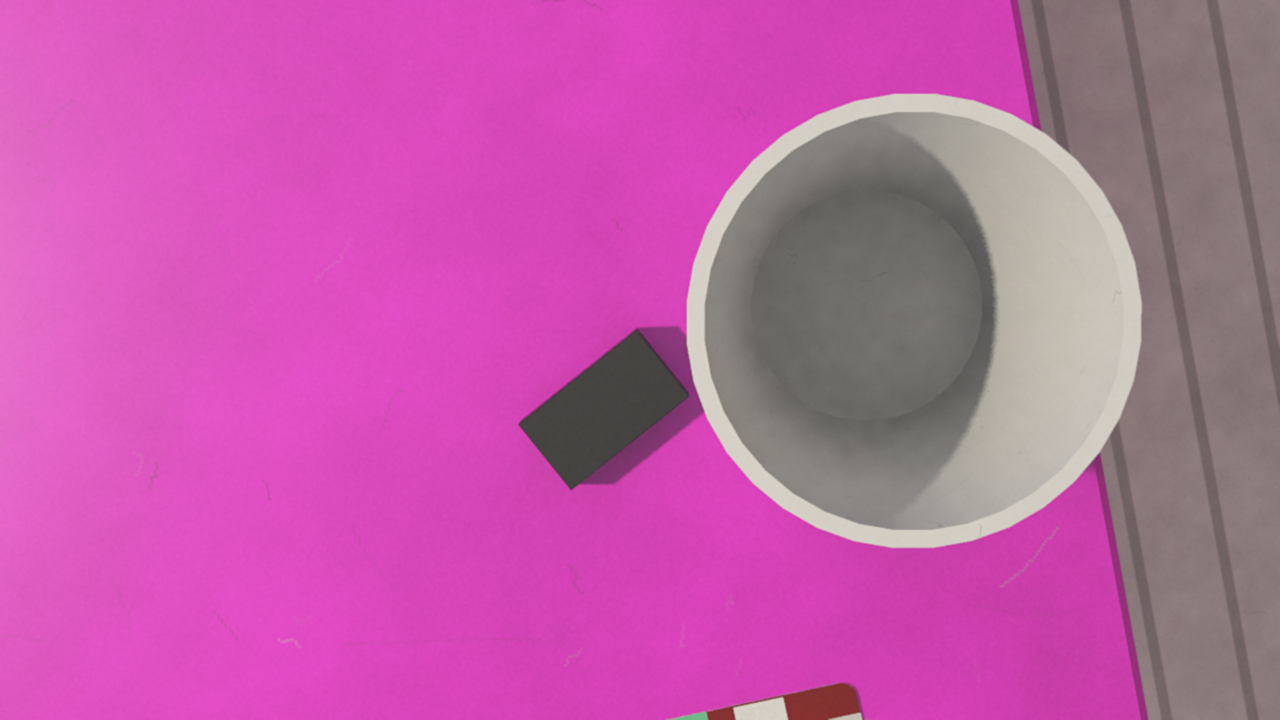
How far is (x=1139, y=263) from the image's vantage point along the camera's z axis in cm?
110.9

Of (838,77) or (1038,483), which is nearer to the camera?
(1038,483)

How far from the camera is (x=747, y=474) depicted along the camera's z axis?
0.378 metres

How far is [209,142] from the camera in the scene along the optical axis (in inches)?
18.28

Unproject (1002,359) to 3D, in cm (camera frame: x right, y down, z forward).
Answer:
(7.2, 0.0, 44.0)

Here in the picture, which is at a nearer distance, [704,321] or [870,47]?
[704,321]

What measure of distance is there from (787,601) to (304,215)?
13.0 centimetres

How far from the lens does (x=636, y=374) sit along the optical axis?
1.490 ft

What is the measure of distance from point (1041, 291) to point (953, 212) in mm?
36

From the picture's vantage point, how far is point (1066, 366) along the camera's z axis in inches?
15.83

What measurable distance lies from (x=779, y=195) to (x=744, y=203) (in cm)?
3.5

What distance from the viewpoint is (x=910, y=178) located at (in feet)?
1.442

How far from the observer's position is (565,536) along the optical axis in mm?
468

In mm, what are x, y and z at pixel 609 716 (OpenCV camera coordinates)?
(-6, 75, 470)

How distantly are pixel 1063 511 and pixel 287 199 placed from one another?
0.175m

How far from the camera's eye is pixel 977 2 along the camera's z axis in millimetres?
461

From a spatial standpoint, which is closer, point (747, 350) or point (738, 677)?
point (747, 350)

